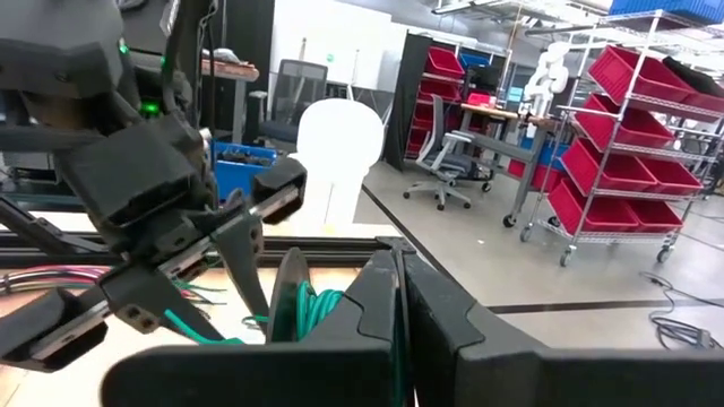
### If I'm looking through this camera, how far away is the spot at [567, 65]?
~2.99 metres.

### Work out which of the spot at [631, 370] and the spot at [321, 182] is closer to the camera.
The spot at [631, 370].

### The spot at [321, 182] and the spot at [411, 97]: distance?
~2.86 metres.

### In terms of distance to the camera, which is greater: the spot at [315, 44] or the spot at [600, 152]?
The spot at [315, 44].

